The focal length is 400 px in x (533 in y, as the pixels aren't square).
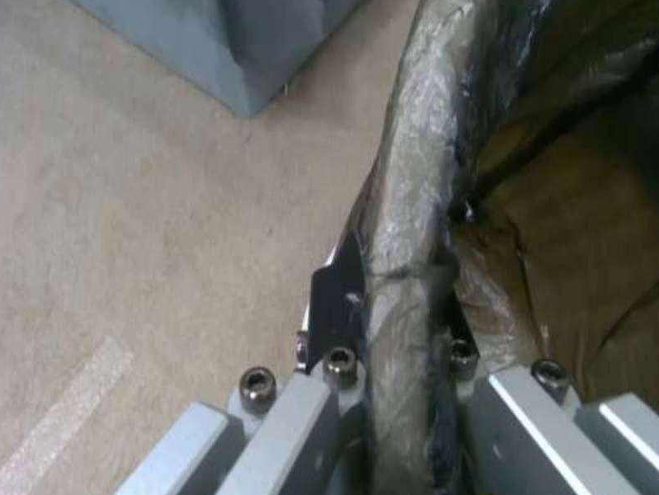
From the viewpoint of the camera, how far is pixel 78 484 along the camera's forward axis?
1.413 feet

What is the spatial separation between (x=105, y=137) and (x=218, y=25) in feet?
0.97

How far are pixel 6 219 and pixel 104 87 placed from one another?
0.24 metres

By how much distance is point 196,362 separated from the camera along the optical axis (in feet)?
1.62

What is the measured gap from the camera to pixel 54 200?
617mm

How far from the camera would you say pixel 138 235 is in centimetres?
58.4

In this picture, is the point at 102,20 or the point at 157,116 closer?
the point at 157,116

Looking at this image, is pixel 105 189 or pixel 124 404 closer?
pixel 124 404

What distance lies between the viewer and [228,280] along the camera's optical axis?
548 millimetres

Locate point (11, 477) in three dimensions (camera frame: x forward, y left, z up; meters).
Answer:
(0.434, 0.357, -0.193)

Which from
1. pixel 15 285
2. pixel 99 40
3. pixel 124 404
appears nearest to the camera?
pixel 124 404

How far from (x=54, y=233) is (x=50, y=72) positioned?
12.21 inches

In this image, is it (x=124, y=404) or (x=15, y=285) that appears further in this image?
(x=15, y=285)

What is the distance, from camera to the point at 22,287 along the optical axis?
54.7cm

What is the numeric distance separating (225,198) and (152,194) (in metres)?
0.12

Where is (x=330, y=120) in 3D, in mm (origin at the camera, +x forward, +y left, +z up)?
(684, -2, 159)

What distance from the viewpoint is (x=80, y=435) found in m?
0.46

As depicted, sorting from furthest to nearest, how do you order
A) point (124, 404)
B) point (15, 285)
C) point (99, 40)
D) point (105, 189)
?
1. point (99, 40)
2. point (105, 189)
3. point (15, 285)
4. point (124, 404)

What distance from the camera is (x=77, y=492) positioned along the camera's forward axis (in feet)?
1.40

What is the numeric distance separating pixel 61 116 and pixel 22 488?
1.570 feet

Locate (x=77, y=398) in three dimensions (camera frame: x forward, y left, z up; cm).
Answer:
(47.5, 30.6, -13.7)

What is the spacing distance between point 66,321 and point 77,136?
277 millimetres

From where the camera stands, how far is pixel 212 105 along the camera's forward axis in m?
0.70
